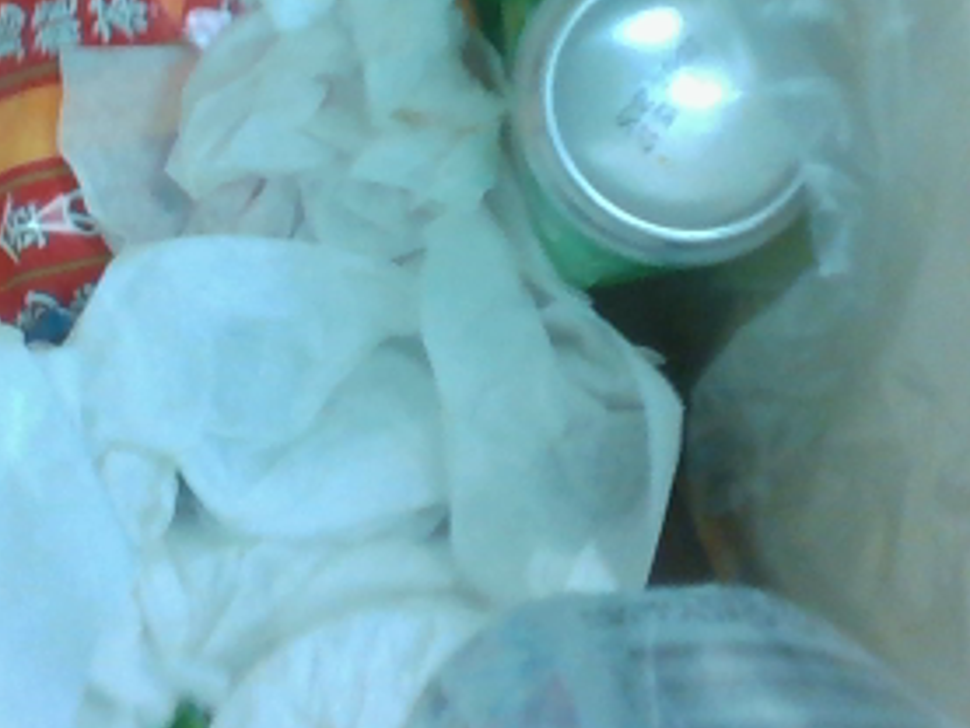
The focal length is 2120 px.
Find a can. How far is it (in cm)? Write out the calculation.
Location: (656, 155)
Edges: (522, 175), (751, 61)
Apparent span = sqrt((751 - 522)^2 + (175 - 61)^2) = 256 px
Actual span: about 4.5 cm
Depth = focal length * actual span / apparent span = 2120 * 4.5 / 256 = 37.3 cm
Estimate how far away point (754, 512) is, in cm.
42.5
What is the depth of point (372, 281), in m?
0.409
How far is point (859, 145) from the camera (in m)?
0.350
